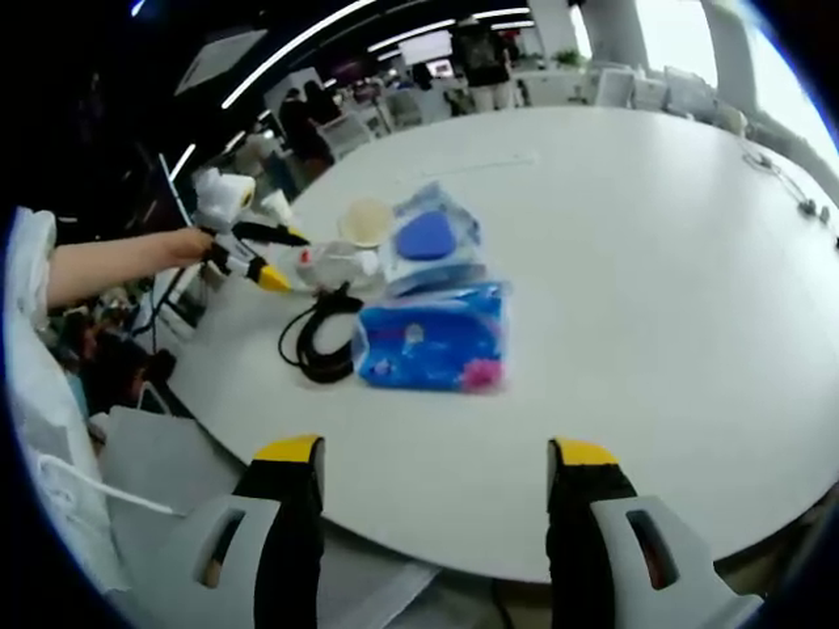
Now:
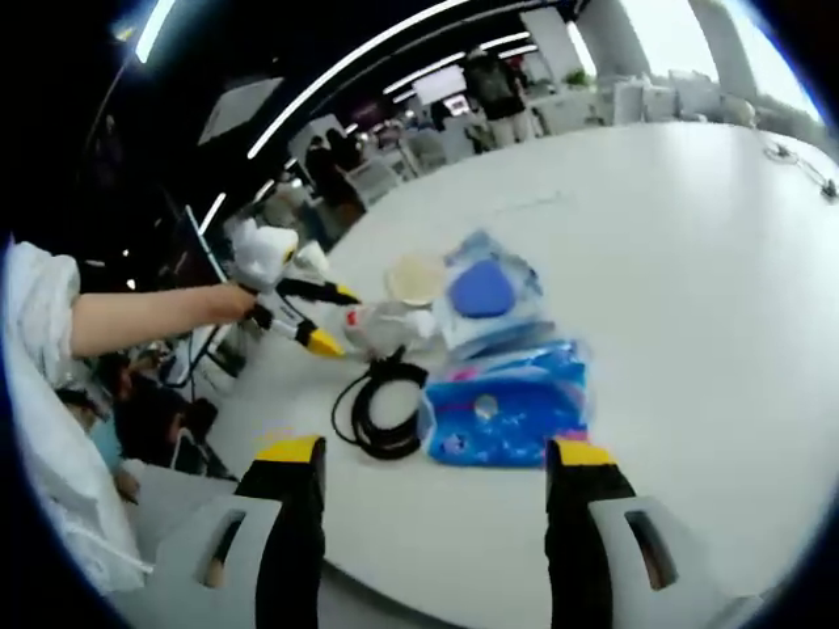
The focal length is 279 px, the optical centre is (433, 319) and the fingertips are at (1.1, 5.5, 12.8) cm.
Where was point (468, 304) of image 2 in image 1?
[410, 248]
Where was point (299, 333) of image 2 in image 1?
[251, 269]
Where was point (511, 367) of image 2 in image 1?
[439, 301]
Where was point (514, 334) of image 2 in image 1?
[447, 275]
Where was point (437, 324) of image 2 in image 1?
[380, 264]
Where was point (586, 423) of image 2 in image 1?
[500, 353]
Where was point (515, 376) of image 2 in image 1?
[440, 307]
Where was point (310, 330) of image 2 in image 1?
[261, 266]
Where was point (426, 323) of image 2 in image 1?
[370, 261]
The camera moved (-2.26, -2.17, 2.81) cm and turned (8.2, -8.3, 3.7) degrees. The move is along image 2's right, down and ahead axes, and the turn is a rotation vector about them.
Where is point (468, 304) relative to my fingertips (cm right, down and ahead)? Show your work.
Match in image 1: (410, 248)
Lens distortion: small
Without the rotation = (410, 248) rotated by (-8.2, 8.3, -3.7) degrees = (447, 290)
Shift in x = 447 − 468 = -21 px
Pixels from centre = 447 − 433 = 14 px
Depth = (focal length × move right − pixels from centre × move ahead) / shift = (279 × (-2.26) − 14 × 2.81) / (-21) = (-630.54 − 39.34) / (-21) = -669.88 / (-21) = 31.9 cm
Right of the camera = (x − centre x) × depth / focal length = (468 − 433) × 31.9 / 279 = 4.0 cm
Down from the camera = (y − centre y) × depth / focal length = (304 − 319) × 31.9 / 279 = -1.7 cm
Offset = (right, down, depth) − fingertips = (4.0, -1.7, 31.9) − (1.1, 5.5, 12.8) = (2.9, -7.2, 19.1) cm
Between the fingers? no
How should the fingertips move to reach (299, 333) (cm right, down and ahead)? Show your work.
Match in image 1: (251, 269)
Lens distortion: too large to triangulate
Depth ≈ 30.6 cm
Right of the camera ≈ -16.0 cm
Down from the camera ≈ 1.7 cm
Offset = (right, down, depth) − fingertips = (-16.0, 1.7, 30.6) − (1.1, 5.5, 12.8) = (-17.1, -3.8, 17.8) cm
Between the fingers? no
